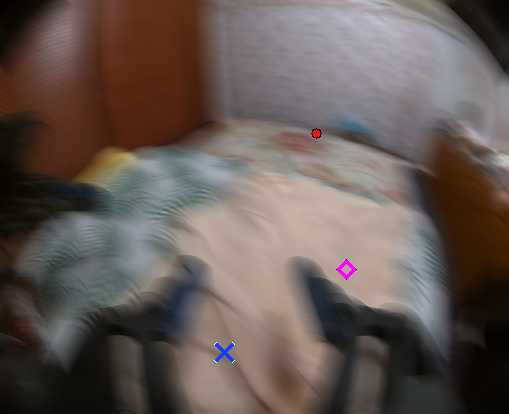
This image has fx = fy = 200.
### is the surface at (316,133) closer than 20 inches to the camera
no

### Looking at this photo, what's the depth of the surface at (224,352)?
5.4 inches

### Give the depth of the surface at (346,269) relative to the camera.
7.6 inches

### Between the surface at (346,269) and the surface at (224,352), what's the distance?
6.0 inches

